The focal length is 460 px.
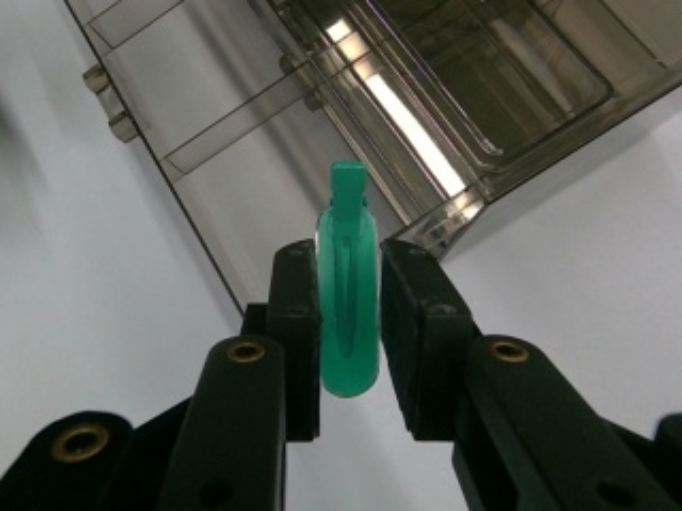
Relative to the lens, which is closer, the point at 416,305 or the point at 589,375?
the point at 416,305

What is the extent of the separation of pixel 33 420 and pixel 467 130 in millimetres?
249

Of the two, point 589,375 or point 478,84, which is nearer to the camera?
point 589,375

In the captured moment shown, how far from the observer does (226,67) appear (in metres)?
0.268

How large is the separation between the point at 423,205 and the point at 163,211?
140 mm

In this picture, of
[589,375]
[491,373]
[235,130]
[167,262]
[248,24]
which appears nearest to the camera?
[491,373]

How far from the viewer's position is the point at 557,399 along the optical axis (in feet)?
0.207

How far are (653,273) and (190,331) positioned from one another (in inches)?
8.94

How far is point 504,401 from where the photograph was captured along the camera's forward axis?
63mm

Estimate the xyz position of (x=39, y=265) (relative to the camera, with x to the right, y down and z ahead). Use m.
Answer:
(-0.168, 0.005, 0.246)

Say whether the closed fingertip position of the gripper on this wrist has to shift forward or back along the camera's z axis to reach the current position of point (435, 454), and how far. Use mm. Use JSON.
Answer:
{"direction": "forward", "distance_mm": 103}

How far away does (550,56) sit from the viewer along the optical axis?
254 mm

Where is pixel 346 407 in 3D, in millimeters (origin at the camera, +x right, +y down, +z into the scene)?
(2, 73, 222)

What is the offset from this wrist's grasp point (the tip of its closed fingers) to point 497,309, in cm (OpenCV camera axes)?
(7.3, 1.8, 11.5)

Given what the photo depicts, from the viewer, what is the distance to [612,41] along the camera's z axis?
25.4cm

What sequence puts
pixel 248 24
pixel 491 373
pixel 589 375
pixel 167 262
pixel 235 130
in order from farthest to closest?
pixel 248 24 → pixel 167 262 → pixel 589 375 → pixel 235 130 → pixel 491 373

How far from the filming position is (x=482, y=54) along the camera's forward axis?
0.841ft

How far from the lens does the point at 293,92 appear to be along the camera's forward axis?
0.571 ft

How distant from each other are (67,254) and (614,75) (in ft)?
1.014

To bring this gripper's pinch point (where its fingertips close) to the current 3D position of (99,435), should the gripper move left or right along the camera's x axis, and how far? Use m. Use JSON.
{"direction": "left", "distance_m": 0.032}

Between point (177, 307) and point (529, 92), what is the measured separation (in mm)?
217

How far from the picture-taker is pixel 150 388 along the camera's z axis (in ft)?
0.752

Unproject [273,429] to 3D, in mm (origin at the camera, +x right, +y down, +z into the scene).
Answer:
(-8, 21, 56)

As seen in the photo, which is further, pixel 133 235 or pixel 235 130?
pixel 133 235

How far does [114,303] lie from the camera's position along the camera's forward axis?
0.240 metres

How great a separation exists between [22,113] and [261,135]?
14.9 centimetres

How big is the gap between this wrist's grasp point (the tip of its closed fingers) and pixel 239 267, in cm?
13.9
